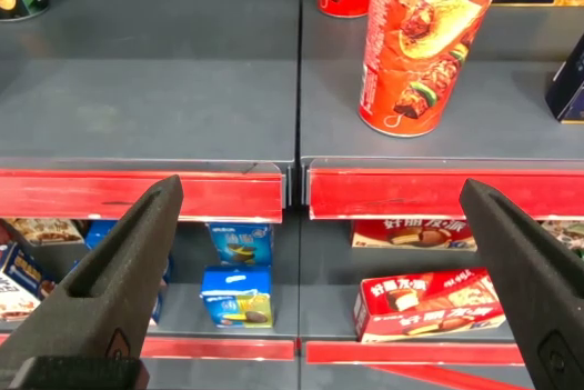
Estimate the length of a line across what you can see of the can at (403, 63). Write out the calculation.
Real size ≈ 6.3 cm
Edge pixels: (364, 59), (458, 70)
Size in the image = √((458 - 364)² + (70 - 59)²) = 95 px
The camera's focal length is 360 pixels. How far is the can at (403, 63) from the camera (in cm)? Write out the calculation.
Distance from the camera = focal length · real size / size in the image = 360 · 6.3 / 95 = 23.9 cm
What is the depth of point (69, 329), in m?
0.068
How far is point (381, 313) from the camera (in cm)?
50.0
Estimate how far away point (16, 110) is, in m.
0.316
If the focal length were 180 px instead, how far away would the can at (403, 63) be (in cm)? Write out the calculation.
Distance from the camera = focal length · real size / size in the image = 180 · 6.3 / 95 = 11.9 cm
